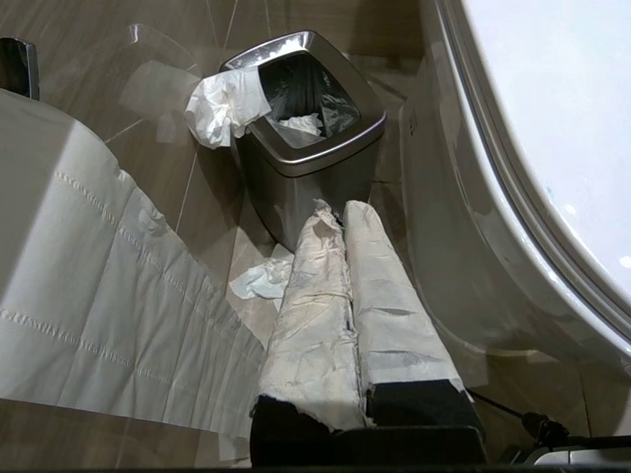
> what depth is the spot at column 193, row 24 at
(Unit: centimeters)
51.6 cm
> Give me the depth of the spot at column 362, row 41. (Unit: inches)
39.6 in
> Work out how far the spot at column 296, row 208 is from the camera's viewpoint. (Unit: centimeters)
62.3 cm
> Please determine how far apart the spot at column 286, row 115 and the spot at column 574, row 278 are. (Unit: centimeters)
54.8 cm
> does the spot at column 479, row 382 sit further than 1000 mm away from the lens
No
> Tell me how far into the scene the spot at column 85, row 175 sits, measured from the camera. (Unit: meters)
0.161 m
